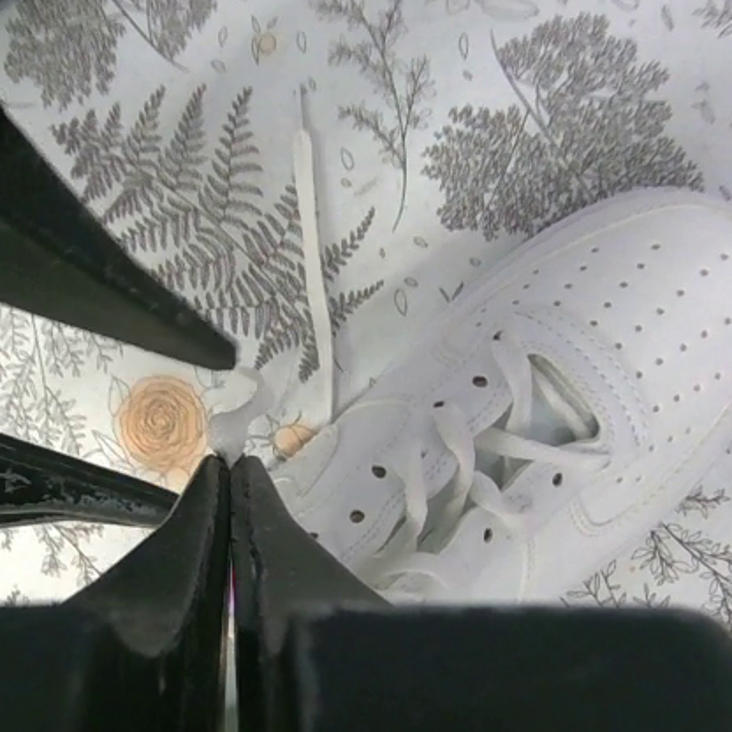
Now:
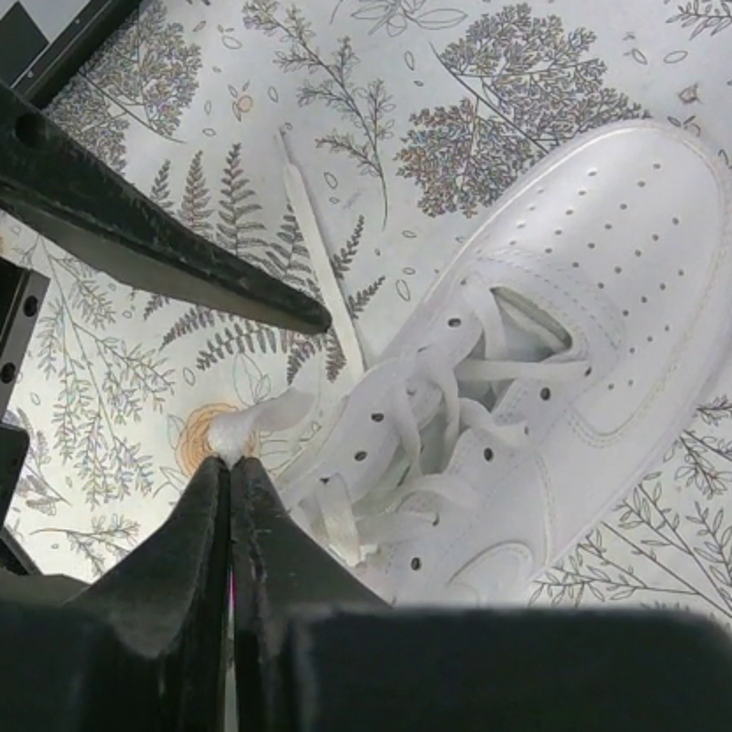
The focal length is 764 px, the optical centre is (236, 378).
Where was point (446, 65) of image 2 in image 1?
[501, 63]
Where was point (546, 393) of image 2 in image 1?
[558, 479]
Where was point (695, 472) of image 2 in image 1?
[653, 556]
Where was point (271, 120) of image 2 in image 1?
[294, 72]
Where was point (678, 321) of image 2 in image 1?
[700, 424]
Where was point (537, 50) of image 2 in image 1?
[604, 73]
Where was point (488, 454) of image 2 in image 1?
[487, 535]
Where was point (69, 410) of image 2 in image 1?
out of view
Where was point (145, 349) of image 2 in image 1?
hidden
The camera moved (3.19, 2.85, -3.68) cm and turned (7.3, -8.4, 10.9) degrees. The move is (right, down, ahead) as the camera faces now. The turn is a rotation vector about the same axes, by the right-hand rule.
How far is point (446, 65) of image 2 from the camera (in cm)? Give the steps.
Match in image 1: (501, 63)
Lens distortion: small
With the camera's turn undone = (501, 63) rotated by (-7.3, 8.4, -10.9) degrees = (559, 103)
Parallax in x = 559 − 446 = 113 px
Pixels from centre = 559 − 236 = 323 px
Depth = (focal length × move right − pixels from centre × move ahead) ÷ parallax = (764 × 3.19 − 323 × (-3.68)) ÷ 113 = (2437.16 − (-1188.64)) ÷ 113 = 3625.8 ÷ 113 = 32.1 cm
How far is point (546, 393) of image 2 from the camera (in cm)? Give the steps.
Match in image 1: (558, 479)
Lens distortion: small
With the camera's turn undone = (558, 479) rotated by (-7.3, 8.4, -10.9) degrees = (733, 511)
Parallax in x = 733 − 546 = 187 px
Pixels from centre = 733 − 236 = 497 px
Depth = (focal length × move right − pixels from centre × move ahead) ÷ parallax = (764 × 3.19 − 497 × (-3.68)) ÷ 187 = (2437.16 − (-1828.96)) ÷ 187 = 4266.12 ÷ 187 = 22.8 cm
